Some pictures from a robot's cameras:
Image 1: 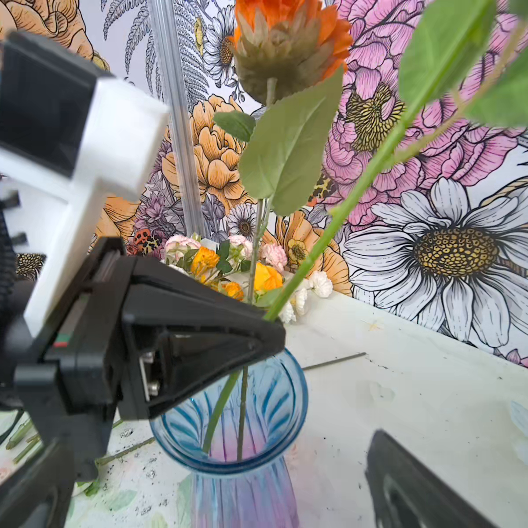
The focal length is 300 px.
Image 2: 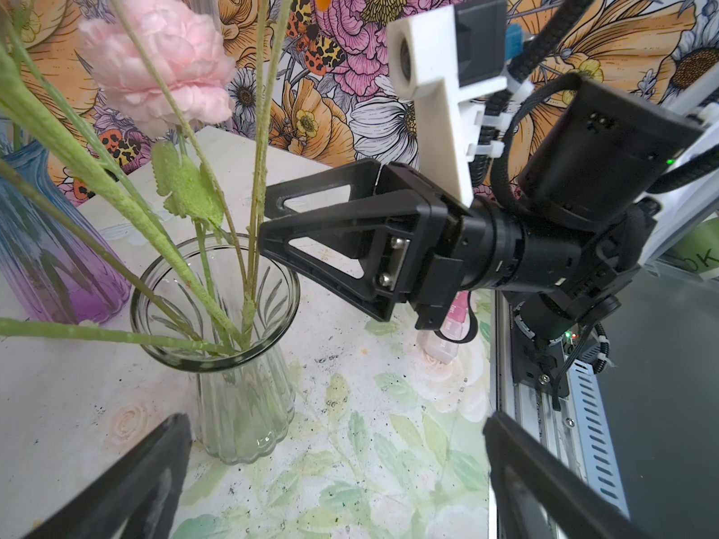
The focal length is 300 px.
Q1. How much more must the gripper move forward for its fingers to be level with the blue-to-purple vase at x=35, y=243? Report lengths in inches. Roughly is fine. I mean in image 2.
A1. 9

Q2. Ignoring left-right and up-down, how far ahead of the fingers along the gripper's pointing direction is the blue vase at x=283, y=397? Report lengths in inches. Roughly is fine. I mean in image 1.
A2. 3

